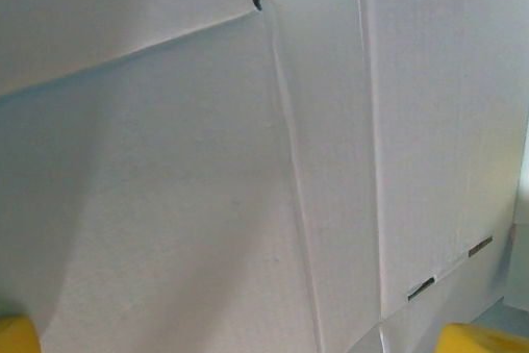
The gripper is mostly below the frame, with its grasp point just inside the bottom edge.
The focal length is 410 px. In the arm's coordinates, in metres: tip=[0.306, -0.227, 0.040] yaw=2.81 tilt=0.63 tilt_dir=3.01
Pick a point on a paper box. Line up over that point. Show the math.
Paper box: at (227, 197)
Going straight down, the gripper lands at: (173, 282)
Gap right in the picture ≈ 0.017 m
Gap up in the picture ≈ 0.023 m
Picture right, in the arm's axes = (cos(yaw), sin(yaw)) = (cos(2.81), sin(2.81)) = (-0.946, 0.326)
Picture up, in the arm's axes = (-sin(yaw), cos(yaw)) = (-0.326, -0.946)
Move = gap right * picture right + gap up * picture up = 0.017 * (-0.946, 0.326) + 0.023 * (-0.326, -0.946) = (-0.024, -0.016) m
New position = tip + move = (0.306, -0.227) + (-0.024, -0.016) = (0.282, -0.243) m
Distance to move = sqrt((-0.024)^2 + (-0.016)^2) = 0.029 m
Already lined up (within 0.02 m)? 0.029 >= 0.02, so no
